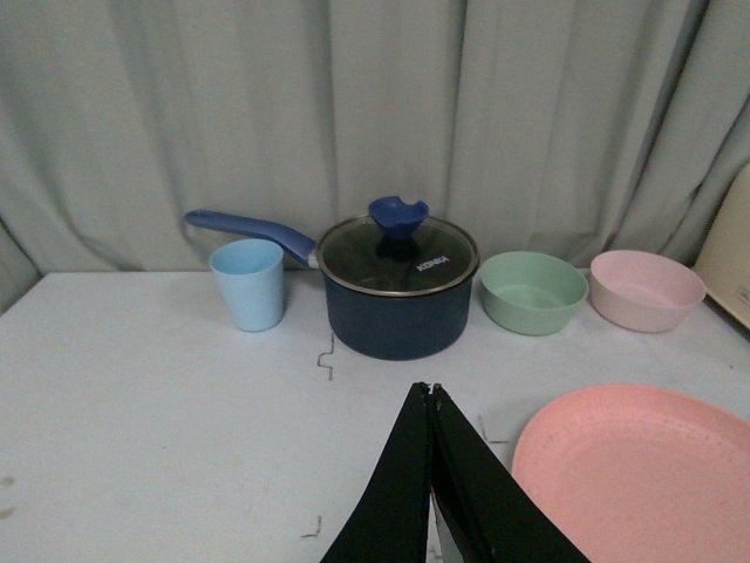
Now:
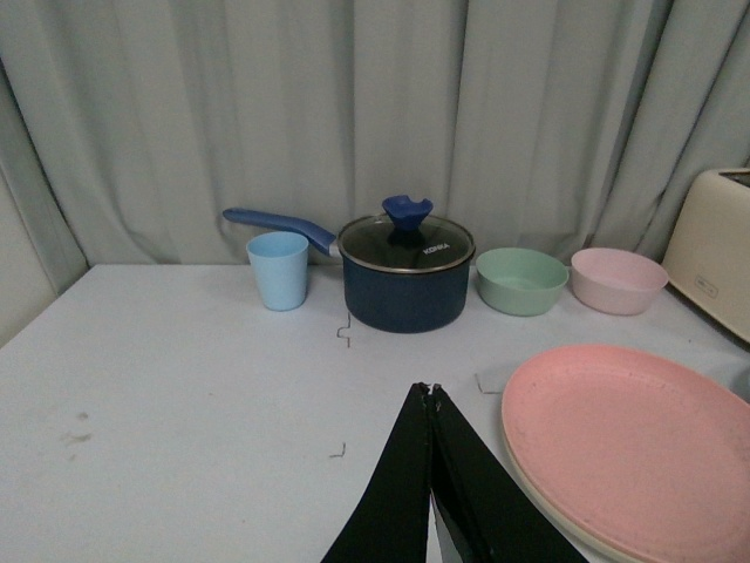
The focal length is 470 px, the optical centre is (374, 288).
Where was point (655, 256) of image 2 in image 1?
[687, 256]
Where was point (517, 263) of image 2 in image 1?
[527, 269]
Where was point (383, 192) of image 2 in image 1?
[371, 190]
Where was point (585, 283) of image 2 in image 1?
[607, 296]
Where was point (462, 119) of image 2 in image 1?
[464, 103]
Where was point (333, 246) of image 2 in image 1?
[312, 257]
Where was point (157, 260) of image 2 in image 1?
[117, 267]
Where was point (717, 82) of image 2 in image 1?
out of view
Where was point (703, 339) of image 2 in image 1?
[747, 364]
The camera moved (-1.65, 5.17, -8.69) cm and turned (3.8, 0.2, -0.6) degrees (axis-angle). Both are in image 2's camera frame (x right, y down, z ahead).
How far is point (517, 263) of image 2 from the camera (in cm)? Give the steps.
Match in image 1: (527, 269)
Lens distortion: small
With the camera's turn undone = (527, 269) rotated by (-3.8, -0.2, 0.6) degrees = (525, 302)
Shift in y = 302 - 263 = 39 px
Pixels from centre = 302 - 288 = 14 px
Depth = (focal length × move down - pixels from centre × move ahead) / shift = (470 × 5.17 - 14 × (-8.69)) / 39 = (2429.9 - (-121.66)) / 39 = 2551.56 / 39 = 65.4 cm
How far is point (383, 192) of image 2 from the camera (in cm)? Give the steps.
Match in image 1: (371, 190)
Lens distortion: small
With the camera's turn undone = (371, 190) rotated by (-3.8, -0.2, 0.6) degrees = (370, 222)
Shift in y = 222 - 192 = 30 px
Pixels from centre = 222 - 288 = -66 px
Depth = (focal length × move down - pixels from centre × move ahead) / shift = (470 × 5.17 - (-66) × (-8.69)) / 30 = (2429.9 - 573.54) / 30 = 1856.36 / 30 = 61.9 cm
